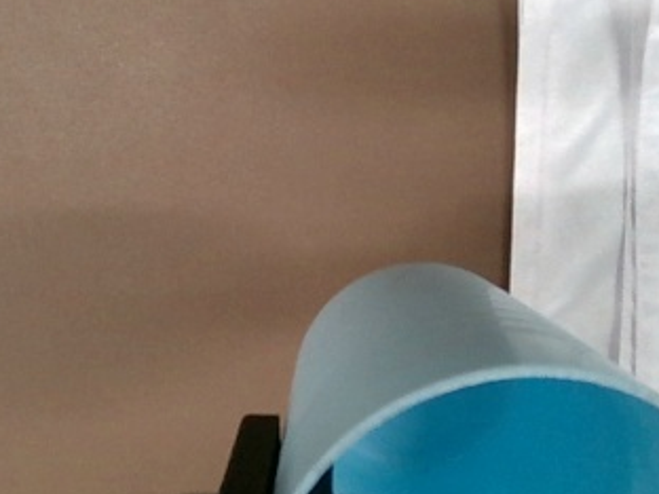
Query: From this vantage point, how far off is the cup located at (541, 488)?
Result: I'd estimate 18.9 centimeters.
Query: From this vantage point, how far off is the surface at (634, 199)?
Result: I'd estimate 29.7 centimeters.
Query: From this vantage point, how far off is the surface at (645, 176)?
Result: I'd estimate 29.5 centimeters.
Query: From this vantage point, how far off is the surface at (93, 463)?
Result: I'd estimate 32.1 centimeters.
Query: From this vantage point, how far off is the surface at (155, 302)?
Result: I'd estimate 30.8 centimeters.
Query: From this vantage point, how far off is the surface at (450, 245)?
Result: I'd estimate 30.3 centimeters.
